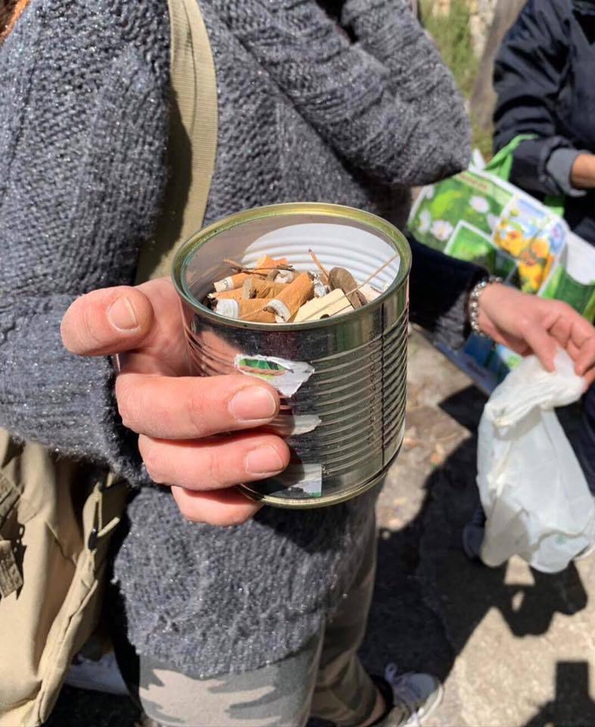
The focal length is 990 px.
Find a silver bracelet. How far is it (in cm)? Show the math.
Location: (476, 302)
Edge pixels: (471, 329), (490, 275)
Apparent size = √((490 - 471)² + (329 - 275)²) = 57 px
Physical size ≈ 4.5 cm
Depth = focal length × physical size / apparent size = 990 × 4.5 / 57 = 78.2 cm
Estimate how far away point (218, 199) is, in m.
0.554
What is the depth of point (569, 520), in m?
0.855
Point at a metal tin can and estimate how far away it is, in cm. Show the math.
Location: (311, 355)
Edge pixels: (270, 207), (354, 496)
Apparent size = √((354 - 270)² + (496 - 207)²) = 301 px
Physical size ≈ 13.9 cm
Depth = focal length × physical size / apparent size = 990 × 13.9 / 301 = 45.7 cm
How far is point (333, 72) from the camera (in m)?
0.550
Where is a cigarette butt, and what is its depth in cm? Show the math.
Location: (245, 310)
Edge pixels: (216, 305), (274, 316)
Apparent size = √((274 - 216)² + (316 - 305)²) = 59 px
Physical size ≈ 2.6 cm
Depth = focal length × physical size / apparent size = 990 × 2.6 / 59 = 43.6 cm
